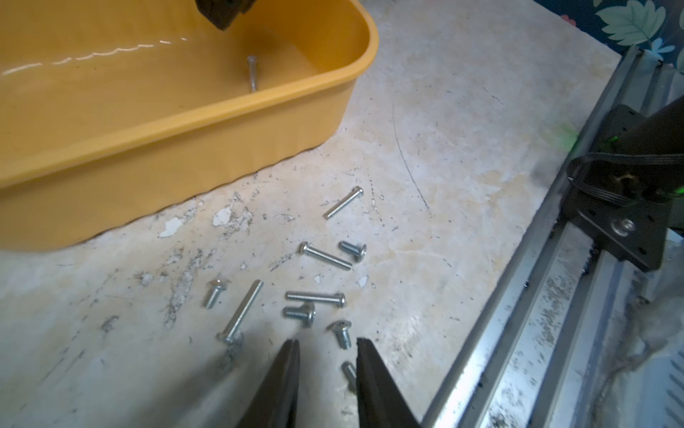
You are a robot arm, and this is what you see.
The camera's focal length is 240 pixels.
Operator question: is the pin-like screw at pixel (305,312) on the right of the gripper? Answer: No.
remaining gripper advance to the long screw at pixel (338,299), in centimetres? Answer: 4.2
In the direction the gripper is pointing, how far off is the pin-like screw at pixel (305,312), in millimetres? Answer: 34
